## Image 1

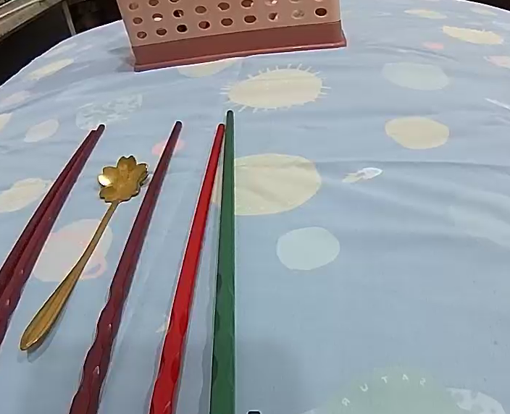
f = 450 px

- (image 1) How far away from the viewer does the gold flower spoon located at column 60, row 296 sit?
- 0.169 meters
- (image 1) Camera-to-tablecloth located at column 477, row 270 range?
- 0.155 meters
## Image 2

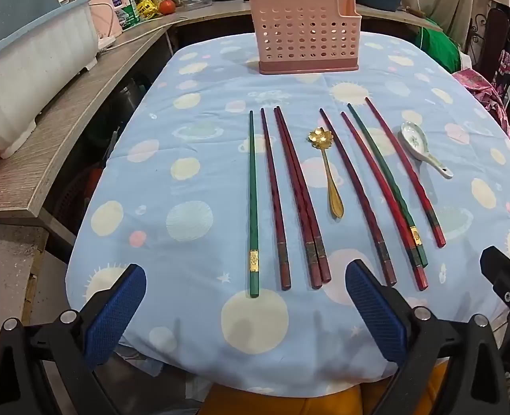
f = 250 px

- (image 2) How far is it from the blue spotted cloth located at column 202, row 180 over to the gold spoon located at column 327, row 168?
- 0.133 meters
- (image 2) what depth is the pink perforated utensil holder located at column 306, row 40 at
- 0.323 meters
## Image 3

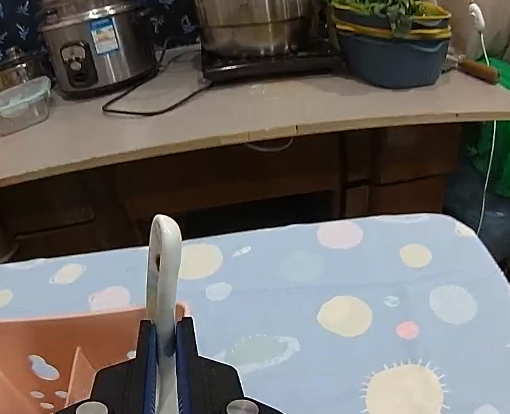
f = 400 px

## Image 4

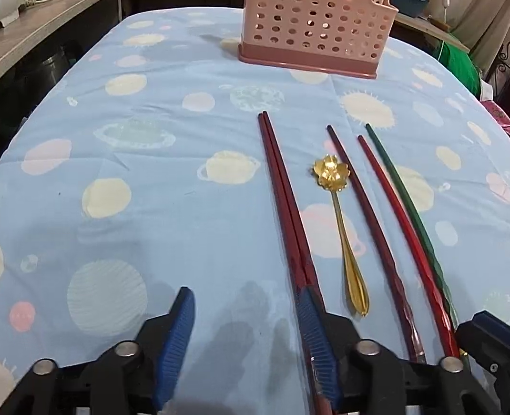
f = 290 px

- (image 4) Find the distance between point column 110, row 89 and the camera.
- 0.258 meters
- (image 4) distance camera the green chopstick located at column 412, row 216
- 0.201 meters
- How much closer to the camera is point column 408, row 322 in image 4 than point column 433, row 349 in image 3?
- 0.142 meters
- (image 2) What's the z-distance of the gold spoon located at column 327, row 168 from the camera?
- 0.249 meters
